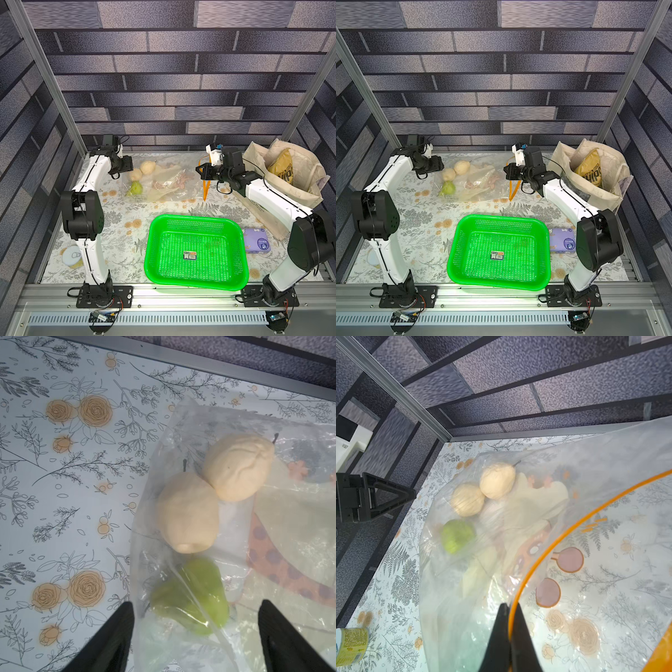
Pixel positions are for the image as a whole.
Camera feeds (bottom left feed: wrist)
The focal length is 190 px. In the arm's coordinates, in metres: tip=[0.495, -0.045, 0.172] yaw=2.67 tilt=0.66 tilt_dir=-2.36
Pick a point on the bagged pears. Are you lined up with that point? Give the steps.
Bagged pears: at (188, 515)
Spot straight below the gripper: (165, 564)
Error right in the image ≈ 0.014 m
Error up in the image ≈ 0.051 m
Image right, in the arm's axes = (cos(yaw), sin(yaw)) = (cos(2.67), sin(2.67)) = (-0.891, 0.454)
Image up, in the arm's axes = (-sin(yaw), cos(yaw)) = (-0.454, -0.891)
Move = error right · image right + error up · image up = 0.014 · (-0.891, 0.454) + 0.051 · (-0.454, -0.891) = (-0.036, -0.039) m
Goal = tip + move = (0.495, -0.045) + (-0.036, -0.039) = (0.459, -0.084) m
Length of the move = √((-0.036)² + (-0.039)²) = 0.053 m
Lined up (within 0.02 m)? 0.053 ≥ 0.02, so no
